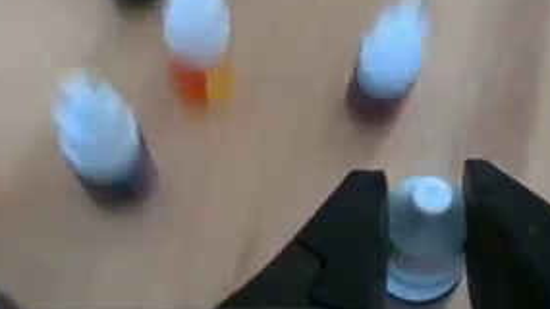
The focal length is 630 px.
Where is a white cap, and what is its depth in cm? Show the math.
Location: (99, 132)
Edge pixels: (59, 132), (133, 119)
Size in the image = sqrt((133 - 59)^2 + (132 - 119)^2) = 75 px
Real size: about 1.6 cm
Depth = focal length * real size / size in the image = 630 * 1.6 / 75 = 13.4 cm
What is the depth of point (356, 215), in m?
0.083
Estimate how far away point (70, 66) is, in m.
0.191
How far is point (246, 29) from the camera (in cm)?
20.9
